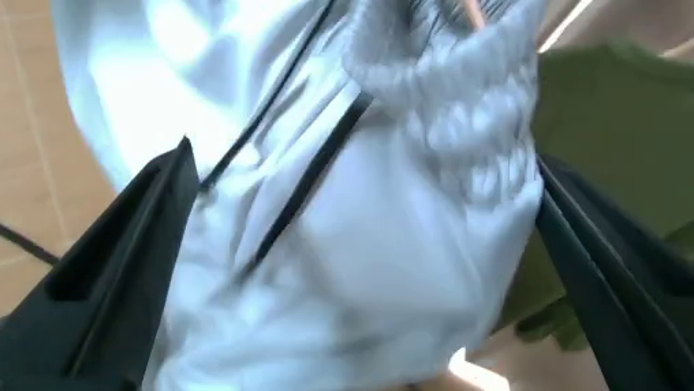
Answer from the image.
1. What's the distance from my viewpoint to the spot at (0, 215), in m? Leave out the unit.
1.085
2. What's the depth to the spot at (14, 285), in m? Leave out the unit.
1.012
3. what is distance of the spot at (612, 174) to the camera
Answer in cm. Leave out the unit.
44.0
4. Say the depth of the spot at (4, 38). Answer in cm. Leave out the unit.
134.5
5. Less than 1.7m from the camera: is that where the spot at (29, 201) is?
Yes
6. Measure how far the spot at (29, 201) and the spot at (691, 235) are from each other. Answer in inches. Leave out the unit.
53.3
